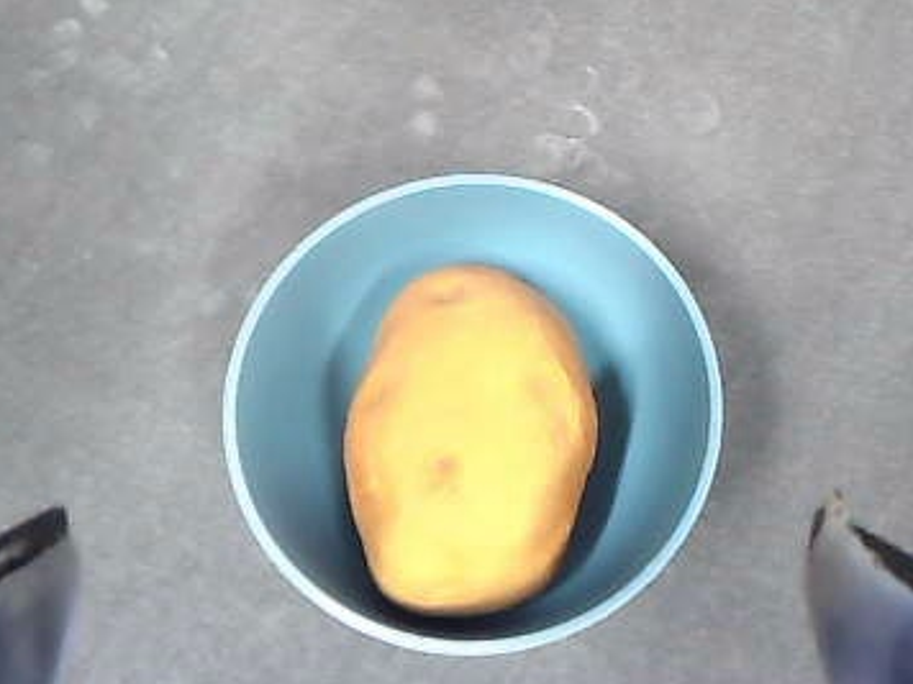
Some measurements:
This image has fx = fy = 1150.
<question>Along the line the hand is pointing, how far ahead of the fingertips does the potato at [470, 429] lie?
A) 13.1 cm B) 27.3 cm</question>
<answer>A) 13.1 cm</answer>
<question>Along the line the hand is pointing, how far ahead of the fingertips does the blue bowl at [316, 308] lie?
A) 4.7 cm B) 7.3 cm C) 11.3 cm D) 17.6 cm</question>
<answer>D) 17.6 cm</answer>
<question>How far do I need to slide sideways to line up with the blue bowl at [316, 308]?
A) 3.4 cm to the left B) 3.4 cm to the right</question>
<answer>A) 3.4 cm to the left</answer>
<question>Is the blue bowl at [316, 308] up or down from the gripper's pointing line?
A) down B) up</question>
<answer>A) down</answer>
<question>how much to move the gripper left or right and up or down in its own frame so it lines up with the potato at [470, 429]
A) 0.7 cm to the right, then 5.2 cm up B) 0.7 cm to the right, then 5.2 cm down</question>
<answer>B) 0.7 cm to the right, then 5.2 cm down</answer>
